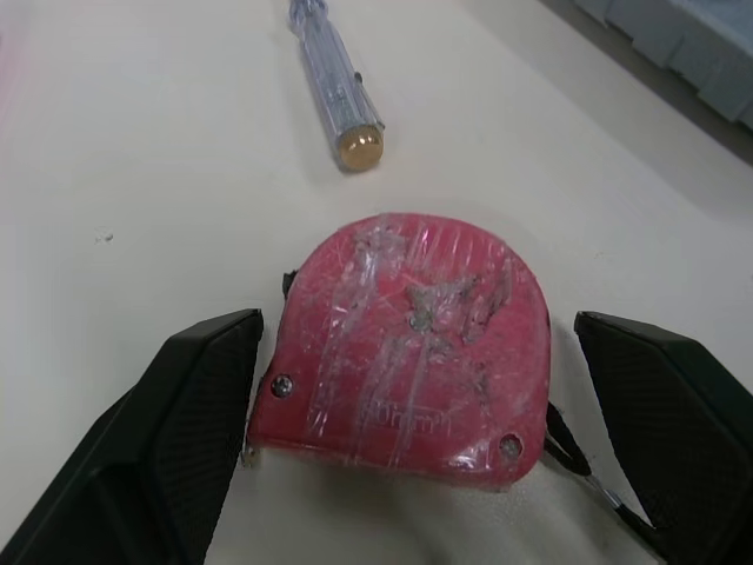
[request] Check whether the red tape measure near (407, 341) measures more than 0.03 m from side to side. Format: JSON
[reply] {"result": true}
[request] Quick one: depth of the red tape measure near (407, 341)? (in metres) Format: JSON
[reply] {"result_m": 0.09}
